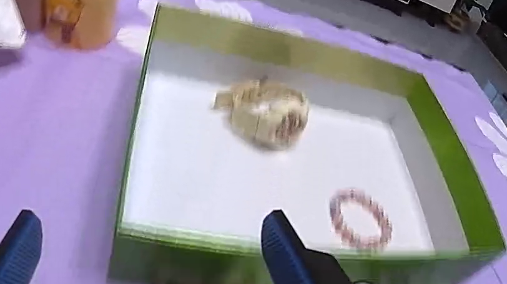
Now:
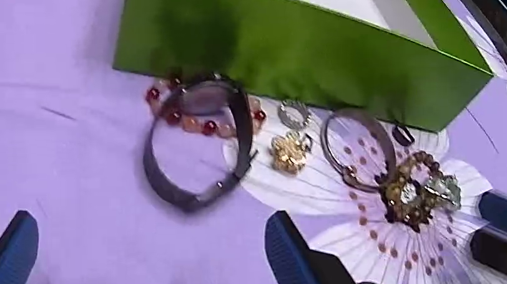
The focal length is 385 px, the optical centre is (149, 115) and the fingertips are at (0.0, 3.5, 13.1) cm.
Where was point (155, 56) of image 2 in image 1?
[150, 269]
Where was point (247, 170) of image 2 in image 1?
out of view
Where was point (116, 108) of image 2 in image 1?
out of view
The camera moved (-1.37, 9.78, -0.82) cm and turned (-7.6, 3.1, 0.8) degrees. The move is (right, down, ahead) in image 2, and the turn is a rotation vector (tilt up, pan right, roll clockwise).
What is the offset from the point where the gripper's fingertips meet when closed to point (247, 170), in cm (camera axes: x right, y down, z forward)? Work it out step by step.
Same point in image 1: out of view, so can't triangulate
Estimated depth ≈ 18.0 cm
Right of the camera ≈ 4.7 cm
Down from the camera ≈ 2.7 cm
From the fingertips = (right, down, depth) - fingertips = (4.7, 2.7, 18.0) - (0.0, 3.5, 13.1) = (4.7, -0.8, 4.9) cm
If I closed now, would that point be between the fingertips? no
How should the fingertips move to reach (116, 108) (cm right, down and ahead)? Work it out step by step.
Same point in image 1: out of view, so can't triangulate
Estimated depth ≈ 20.9 cm
Right of the camera = (x - centre x) · depth / focal length = (116 - 149) · 20.9 / 385 = -1.8 cm
Down from the camera = (y - centre y) · depth / focal length = (108 - 115) · 20.9 / 385 = -0.4 cm
From the fingertips = (right, down, depth) - fingertips = (-1.8, -0.4, 20.9) - (0.0, 3.5, 13.1) = (-1.8, -3.9, 7.8) cm
If I closed now, would that point be between the fingertips? no
